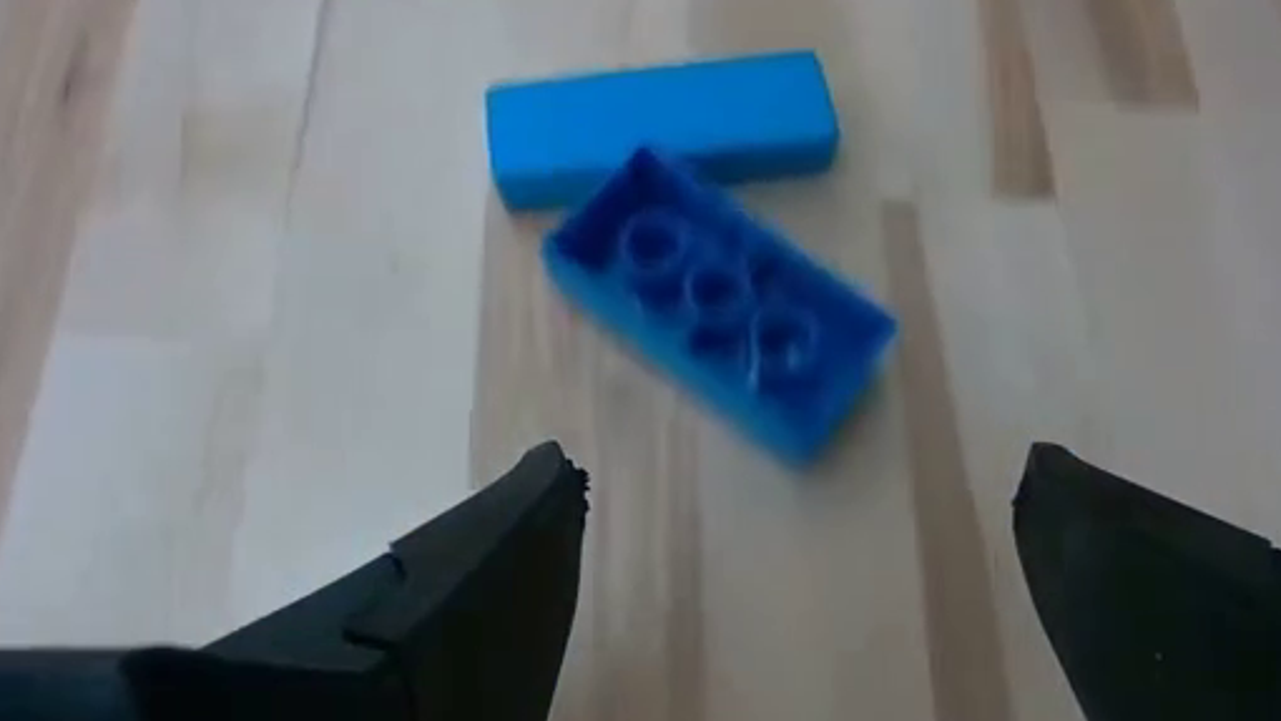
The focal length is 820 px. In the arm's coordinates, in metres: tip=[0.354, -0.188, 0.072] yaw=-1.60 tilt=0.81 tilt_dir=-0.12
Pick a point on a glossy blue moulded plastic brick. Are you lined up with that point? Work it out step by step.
Glossy blue moulded plastic brick: at (767, 335)
Going straight down, the gripper lands at: (746, 571)
Gap right in the picture ~ 0.002 m
Gap up in the picture ~ 0.040 m
Picture right, in the arm's axes = (cos(yaw), sin(yaw)) = (cos(-1.60), sin(-1.60)) = (-0.029, -1.000)
Picture up, in the arm's axes = (-sin(yaw), cos(yaw)) = (1.000, -0.029)
Move = gap right * picture right + gap up * picture up = 0.002 * (-0.029, -1.000) + 0.040 * (1.000, -0.029) = (0.040, -0.003) m
Target = tip + move = (0.354, -0.188) + (0.040, -0.003) = (0.394, -0.191) m
Distance to move = sqrt(0.040**2 + (-0.003)**2) = 0.040 m
Lined up (within 0.02 m)? 0.040 >= 0.02, so no
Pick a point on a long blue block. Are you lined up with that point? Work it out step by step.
Long blue block: at (739, 114)
Going straight down, the gripper lands at: (746, 571)
Gap right in the picture ~ -0.004 m
Gap up in the picture ~ 0.095 m
Picture right, in the arm's axes = (cos(yaw), sin(yaw)) = (cos(-1.60), sin(-1.60)) = (-0.029, -1.000)
Picture up, in the arm's axes = (-sin(yaw), cos(yaw)) = (1.000, -0.029)
Move = gap right * picture right + gap up * picture up = -0.004 * (-0.029, -1.000) + 0.095 * (1.000, -0.029) = (0.095, 0.001) m
Target = tip + move = (0.354, -0.188) + (0.095, 0.001) = (0.449, -0.187) m
Distance to move = sqrt(0.095**2 + 0.001**2) = 0.095 m
Lined up (within 0.02 m)? 0.095 >= 0.02, so no
